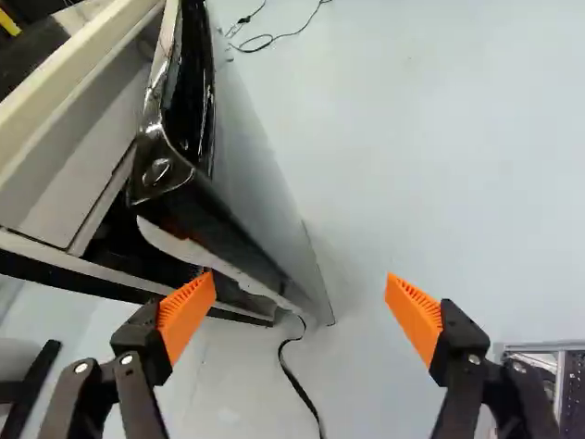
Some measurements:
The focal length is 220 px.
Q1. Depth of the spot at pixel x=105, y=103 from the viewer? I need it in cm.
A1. 32.6 cm.

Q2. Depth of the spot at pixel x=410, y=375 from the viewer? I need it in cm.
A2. 62.7 cm.

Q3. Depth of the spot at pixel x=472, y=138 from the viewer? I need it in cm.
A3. 102.9 cm.

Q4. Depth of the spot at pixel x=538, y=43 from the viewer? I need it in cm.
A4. 126.1 cm.

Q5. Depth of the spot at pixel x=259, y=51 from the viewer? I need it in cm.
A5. 193.7 cm.

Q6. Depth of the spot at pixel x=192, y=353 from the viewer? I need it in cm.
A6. 81.1 cm.

